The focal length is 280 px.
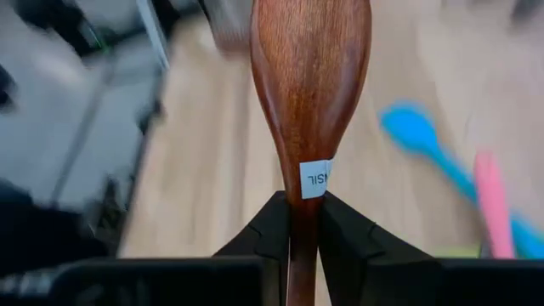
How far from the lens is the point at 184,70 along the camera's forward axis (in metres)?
0.517

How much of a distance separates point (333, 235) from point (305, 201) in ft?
0.048

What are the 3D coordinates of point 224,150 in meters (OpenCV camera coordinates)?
(-0.069, -0.007, 0.387)

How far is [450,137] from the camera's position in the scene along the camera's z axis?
0.918 ft

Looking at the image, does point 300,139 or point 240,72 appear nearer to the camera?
point 300,139

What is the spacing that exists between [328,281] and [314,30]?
0.076 metres

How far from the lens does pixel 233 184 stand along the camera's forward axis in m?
0.355

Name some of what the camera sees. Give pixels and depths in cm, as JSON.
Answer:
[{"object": "wooden spoon", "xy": [309, 101], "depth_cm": 8.2}]

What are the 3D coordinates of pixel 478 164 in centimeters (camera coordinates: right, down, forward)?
(19.2, 0.9, 25.5)

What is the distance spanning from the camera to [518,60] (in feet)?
0.949

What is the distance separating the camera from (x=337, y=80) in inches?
3.17

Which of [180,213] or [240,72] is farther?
[240,72]

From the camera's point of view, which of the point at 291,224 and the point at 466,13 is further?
the point at 466,13

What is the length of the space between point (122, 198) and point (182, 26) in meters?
0.397

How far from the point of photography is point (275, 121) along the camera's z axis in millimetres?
86

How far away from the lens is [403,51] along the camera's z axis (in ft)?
1.149

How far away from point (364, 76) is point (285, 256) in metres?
0.058

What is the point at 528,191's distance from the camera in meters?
0.235
